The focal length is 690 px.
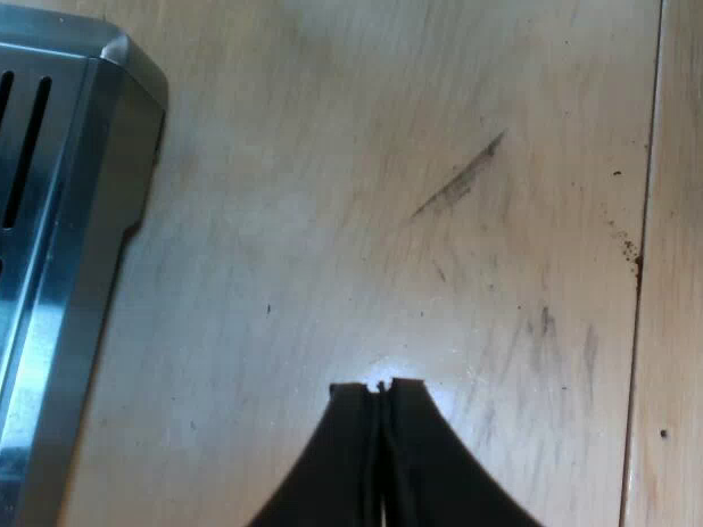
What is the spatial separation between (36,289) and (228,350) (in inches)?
3.46

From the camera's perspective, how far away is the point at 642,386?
32.4cm

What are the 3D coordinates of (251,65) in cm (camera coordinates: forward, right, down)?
(35.9, -5.1, -10.1)

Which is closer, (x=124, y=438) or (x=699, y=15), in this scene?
(x=124, y=438)

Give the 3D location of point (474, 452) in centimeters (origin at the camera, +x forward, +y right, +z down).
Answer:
(31.4, 5.6, 8.7)

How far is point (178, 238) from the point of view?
33.3 centimetres

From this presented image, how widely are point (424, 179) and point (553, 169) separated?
66 millimetres

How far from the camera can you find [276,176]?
1.128ft

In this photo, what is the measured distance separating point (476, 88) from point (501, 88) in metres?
0.013

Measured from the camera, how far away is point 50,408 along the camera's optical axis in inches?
10.50

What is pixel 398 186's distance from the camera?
1.133 ft

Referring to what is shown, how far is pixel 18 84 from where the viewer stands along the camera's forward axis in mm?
284

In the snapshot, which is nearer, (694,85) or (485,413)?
(485,413)

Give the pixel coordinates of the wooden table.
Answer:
(421,196)

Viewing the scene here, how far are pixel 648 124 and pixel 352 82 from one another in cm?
15.5

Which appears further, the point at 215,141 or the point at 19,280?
the point at 215,141

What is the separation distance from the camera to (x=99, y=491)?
302 mm

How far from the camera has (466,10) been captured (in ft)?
1.223
